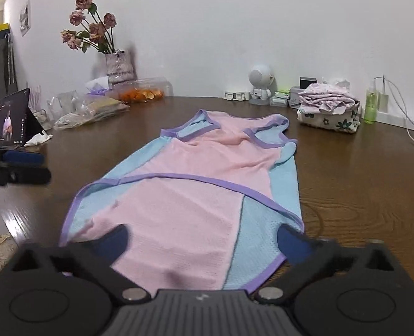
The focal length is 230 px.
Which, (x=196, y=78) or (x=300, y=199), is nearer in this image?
(x=300, y=199)

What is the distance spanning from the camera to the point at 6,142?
605mm

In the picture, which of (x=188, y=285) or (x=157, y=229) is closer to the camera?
(x=188, y=285)

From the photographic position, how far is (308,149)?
40.8cm

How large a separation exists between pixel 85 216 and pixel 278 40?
2.448 feet

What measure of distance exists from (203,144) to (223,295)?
388mm

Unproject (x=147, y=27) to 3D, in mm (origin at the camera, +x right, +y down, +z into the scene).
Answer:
(-269, -646, 907)

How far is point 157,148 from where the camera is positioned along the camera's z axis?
0.443 metres

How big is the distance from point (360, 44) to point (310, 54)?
0.578 ft

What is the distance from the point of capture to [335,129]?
471 mm

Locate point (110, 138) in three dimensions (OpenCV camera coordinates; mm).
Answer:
(-242, -74, 549)

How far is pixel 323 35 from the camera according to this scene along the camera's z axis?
1.914 ft

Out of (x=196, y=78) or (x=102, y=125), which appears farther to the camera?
(x=196, y=78)

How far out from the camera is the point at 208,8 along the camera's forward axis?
0.733 m

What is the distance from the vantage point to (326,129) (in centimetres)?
48.5

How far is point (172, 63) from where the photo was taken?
3.051ft

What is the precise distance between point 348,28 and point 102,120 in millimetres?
869
